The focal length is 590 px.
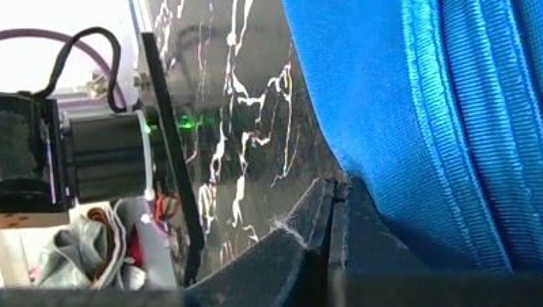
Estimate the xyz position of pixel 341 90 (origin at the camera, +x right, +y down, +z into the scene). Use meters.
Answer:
(0.017, -0.015, 0.142)

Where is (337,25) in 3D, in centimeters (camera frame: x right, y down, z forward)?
(1.6, -3.1, 14.0)

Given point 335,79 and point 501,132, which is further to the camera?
point 335,79

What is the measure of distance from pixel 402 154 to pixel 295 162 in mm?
89

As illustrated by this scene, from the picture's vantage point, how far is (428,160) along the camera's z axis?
4.25 inches

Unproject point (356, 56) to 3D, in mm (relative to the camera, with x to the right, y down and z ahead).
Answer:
(20, -22, 133)

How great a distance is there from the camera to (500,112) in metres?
0.09

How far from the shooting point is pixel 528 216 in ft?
0.29

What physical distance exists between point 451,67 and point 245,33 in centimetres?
14.9

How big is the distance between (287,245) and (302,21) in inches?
3.09

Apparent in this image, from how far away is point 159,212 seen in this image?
0.45 metres

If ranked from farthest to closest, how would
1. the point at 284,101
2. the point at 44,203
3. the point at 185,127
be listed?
the point at 44,203 → the point at 185,127 → the point at 284,101

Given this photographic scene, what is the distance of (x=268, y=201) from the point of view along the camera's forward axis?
23.6 centimetres

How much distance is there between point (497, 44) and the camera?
0.296ft

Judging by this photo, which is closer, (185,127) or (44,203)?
(185,127)

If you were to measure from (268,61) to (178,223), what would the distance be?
0.728 ft

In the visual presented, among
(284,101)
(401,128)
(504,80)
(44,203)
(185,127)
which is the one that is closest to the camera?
(504,80)

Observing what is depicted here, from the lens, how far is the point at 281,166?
216 mm

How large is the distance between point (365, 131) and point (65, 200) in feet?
1.07

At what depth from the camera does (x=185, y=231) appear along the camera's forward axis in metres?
0.40

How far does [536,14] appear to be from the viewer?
8.3 centimetres

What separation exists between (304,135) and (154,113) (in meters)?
0.27

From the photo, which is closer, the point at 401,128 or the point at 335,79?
the point at 401,128
